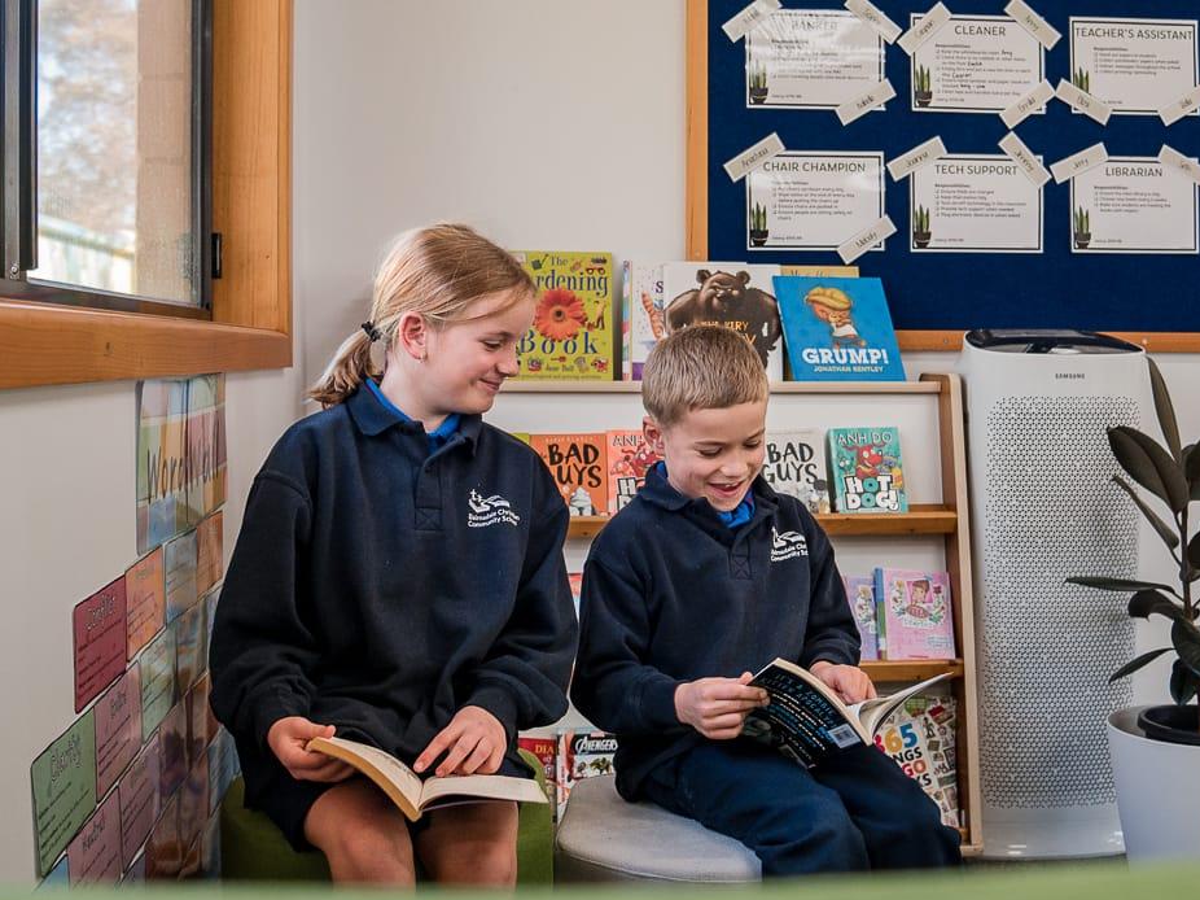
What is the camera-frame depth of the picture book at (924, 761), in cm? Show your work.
Opposite edges: (937, 689), (944, 822)
True size across the view: about 28.6 cm
Size in the image = sqrt((944 - 937)^2 + (822 - 689)^2) = 133 px
Focal length: about 1390 px
Depth = focal length * true size / size in the image = 1390 * 28.6 / 133 = 298.9 cm
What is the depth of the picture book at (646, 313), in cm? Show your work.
Opposite edges: (639, 261), (638, 381)
True size across the view: about 26.3 cm
Size in the image = sqrt((639 - 638)^2 + (381 - 261)^2) = 120 px
Depth = focal length * true size / size in the image = 1390 * 26.3 / 120 = 304.6 cm
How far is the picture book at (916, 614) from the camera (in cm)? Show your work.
Opposite edges: (912, 569), (912, 660)
True size across the view: about 19.6 cm
Size in the image = 660 - 569 = 91 px
Depth = focal length * true size / size in the image = 1390 * 19.6 / 91 = 299.4 cm
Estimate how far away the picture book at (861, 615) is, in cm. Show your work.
Opposite edges: (858, 573), (866, 661)
True size across the view: about 19.0 cm
Size in the image = sqrt((866 - 858)^2 + (661 - 573)^2) = 88 px
Depth = focal length * true size / size in the image = 1390 * 19.0 / 88 = 300.1 cm
